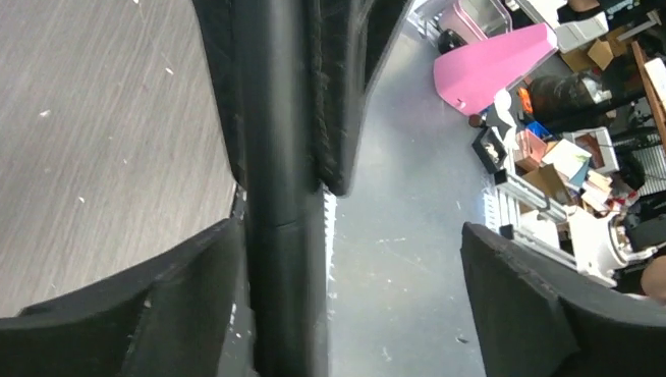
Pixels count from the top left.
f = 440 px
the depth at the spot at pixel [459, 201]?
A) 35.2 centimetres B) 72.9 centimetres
B
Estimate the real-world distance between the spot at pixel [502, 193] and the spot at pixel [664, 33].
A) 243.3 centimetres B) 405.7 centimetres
B
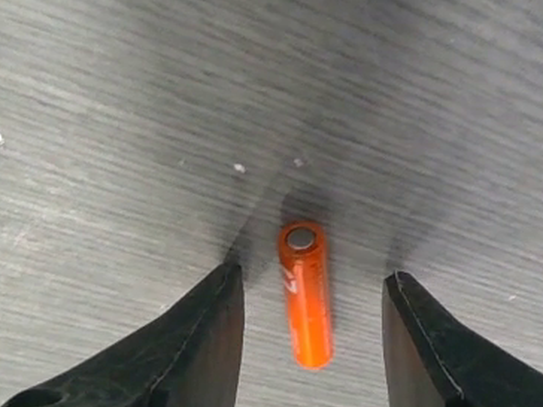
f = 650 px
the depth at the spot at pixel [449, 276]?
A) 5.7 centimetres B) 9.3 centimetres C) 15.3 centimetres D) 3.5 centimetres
C
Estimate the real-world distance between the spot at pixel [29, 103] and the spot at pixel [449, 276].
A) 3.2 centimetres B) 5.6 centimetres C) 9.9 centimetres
C
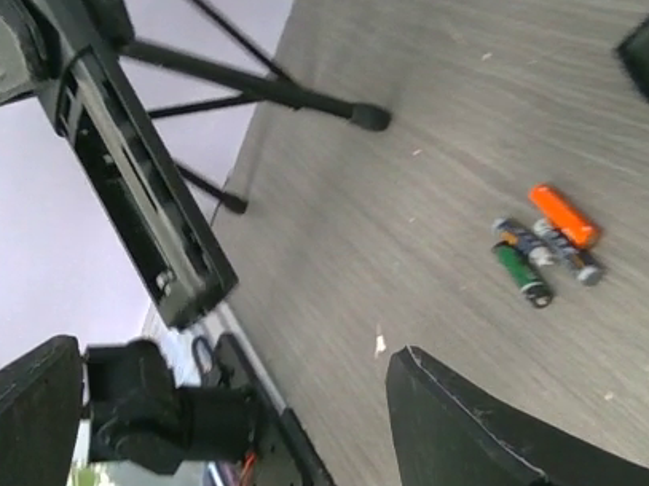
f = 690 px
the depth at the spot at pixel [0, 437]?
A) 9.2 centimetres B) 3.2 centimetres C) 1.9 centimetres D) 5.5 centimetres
A
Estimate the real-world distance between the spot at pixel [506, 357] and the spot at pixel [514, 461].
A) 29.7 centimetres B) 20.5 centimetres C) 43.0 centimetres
A
